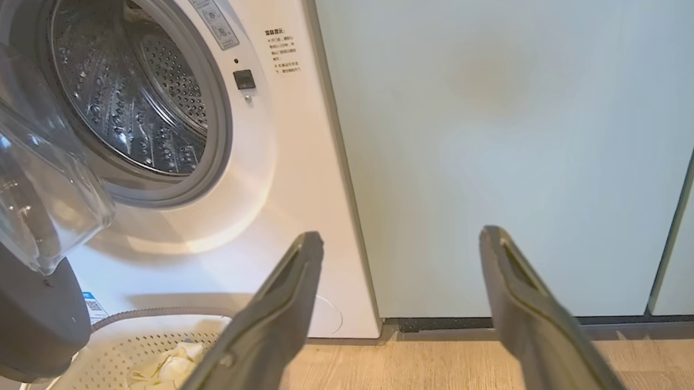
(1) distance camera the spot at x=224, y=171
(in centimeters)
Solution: 56.4 cm
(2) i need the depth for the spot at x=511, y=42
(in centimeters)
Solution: 37.3 cm
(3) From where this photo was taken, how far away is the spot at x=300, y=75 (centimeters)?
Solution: 44.1 cm
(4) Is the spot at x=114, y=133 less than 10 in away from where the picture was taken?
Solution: nope
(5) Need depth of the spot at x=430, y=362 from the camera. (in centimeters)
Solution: 63.9 cm
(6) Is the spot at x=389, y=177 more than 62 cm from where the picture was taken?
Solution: nope
